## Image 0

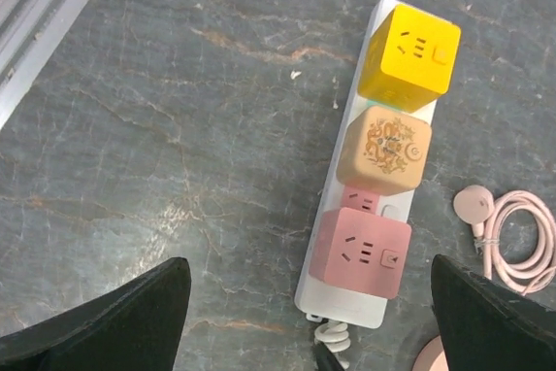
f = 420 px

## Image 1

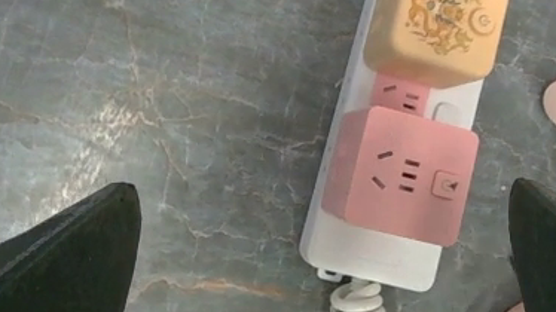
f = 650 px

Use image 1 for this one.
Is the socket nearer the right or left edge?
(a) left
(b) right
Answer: b
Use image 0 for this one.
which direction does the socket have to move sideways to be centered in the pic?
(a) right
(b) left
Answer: b
